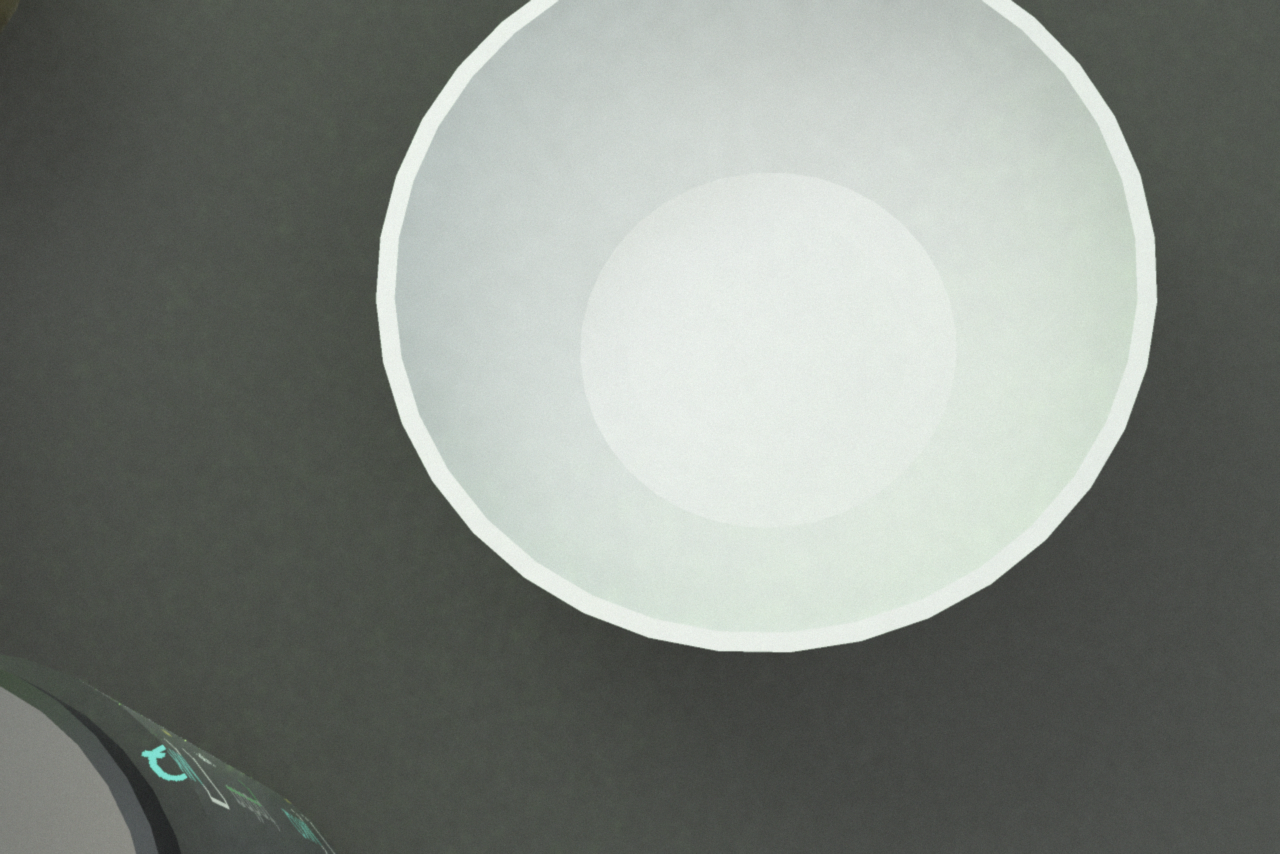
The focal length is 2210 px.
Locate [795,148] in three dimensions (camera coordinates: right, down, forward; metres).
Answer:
(0.028, -0.050, 0.399)

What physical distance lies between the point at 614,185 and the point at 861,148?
0.147 feet

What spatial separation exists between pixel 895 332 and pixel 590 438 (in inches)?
2.25

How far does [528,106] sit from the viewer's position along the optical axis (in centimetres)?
38.3

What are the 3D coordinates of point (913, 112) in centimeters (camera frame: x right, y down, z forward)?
(4.8, -5.5, 38.9)

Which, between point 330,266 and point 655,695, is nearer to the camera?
point 655,695

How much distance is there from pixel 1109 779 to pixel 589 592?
0.096m

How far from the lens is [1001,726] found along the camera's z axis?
14.70 inches

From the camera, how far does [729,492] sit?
0.385 m

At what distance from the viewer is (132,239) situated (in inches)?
16.25

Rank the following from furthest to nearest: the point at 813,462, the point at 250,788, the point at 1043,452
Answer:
the point at 813,462
the point at 1043,452
the point at 250,788

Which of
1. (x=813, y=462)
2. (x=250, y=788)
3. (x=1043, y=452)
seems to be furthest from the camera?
(x=813, y=462)

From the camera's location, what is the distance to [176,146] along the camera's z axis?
41.8 centimetres

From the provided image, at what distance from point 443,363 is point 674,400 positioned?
0.146ft

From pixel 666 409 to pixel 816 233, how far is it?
4.2cm

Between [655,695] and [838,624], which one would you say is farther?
[655,695]

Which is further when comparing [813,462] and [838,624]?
[813,462]

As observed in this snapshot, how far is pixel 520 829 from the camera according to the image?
37.5 centimetres

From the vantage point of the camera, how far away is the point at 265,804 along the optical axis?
0.332 m

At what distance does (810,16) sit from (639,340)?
0.210ft

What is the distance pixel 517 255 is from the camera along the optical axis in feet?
1.276

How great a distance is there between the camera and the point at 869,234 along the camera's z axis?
397mm

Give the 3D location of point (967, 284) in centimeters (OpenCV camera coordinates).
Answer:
(5.8, -2.5, 38.9)
